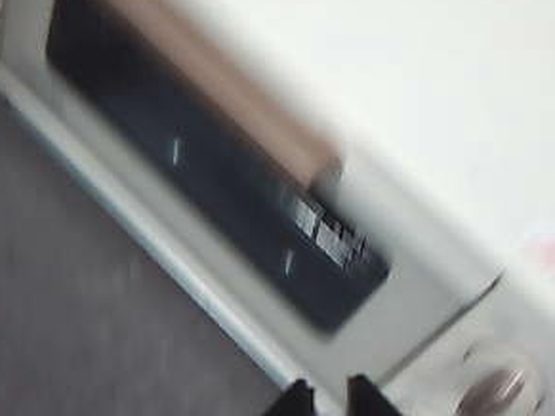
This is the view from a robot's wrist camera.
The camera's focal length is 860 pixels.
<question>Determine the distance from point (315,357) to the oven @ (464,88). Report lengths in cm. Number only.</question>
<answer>16.0</answer>
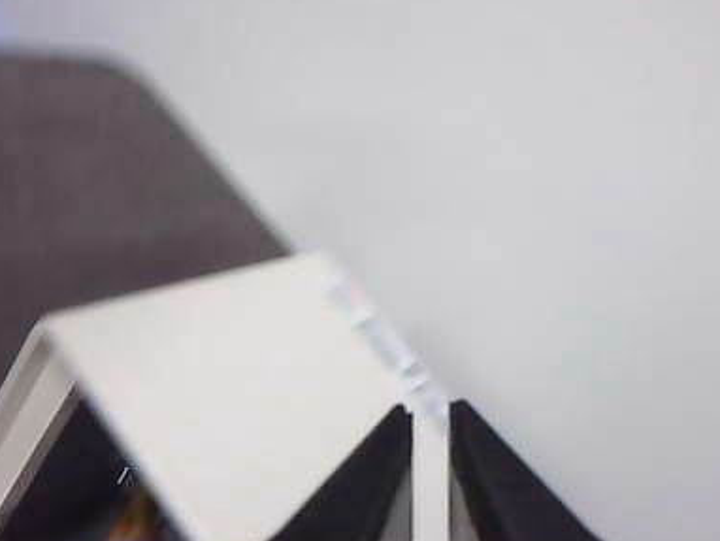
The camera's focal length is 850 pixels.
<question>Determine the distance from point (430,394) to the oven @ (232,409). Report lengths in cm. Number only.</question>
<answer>14.3</answer>
